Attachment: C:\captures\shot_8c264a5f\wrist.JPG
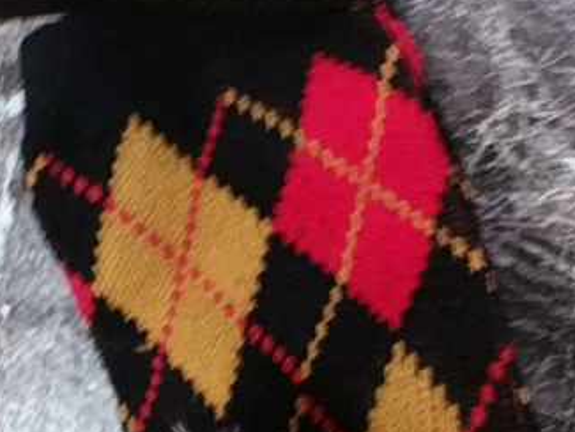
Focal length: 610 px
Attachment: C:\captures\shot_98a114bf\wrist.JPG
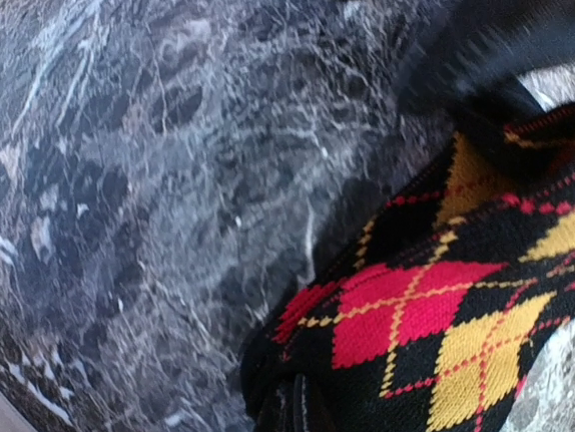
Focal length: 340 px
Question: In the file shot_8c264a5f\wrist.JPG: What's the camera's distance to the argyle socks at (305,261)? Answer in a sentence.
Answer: Looking through the camera, the argyle socks at (305,261) is about 0.112 metres away.

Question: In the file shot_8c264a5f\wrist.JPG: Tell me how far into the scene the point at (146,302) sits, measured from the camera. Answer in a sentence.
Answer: Seen from the camera, the point at (146,302) lies at a depth of 0.121 metres.

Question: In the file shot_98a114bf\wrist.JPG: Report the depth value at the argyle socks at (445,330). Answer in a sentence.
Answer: The distance between the lens and the argyle socks at (445,330) is 0.090 metres.

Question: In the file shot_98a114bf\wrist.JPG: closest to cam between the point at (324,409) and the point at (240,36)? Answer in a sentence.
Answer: Comparing how far the point at (324,409) and the point at (240,36) are from the camera, the nearer is the point at (324,409).

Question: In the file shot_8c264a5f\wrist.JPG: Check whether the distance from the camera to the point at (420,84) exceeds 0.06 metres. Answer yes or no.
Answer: yes

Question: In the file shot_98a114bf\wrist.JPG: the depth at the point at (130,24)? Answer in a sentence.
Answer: Measured from the camera, the point at (130,24) is 0.103 metres away.

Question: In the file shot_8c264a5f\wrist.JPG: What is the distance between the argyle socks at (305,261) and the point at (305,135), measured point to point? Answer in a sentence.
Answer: From the argyle socks at (305,261) to the point at (305,135) it is 0.024 metres.

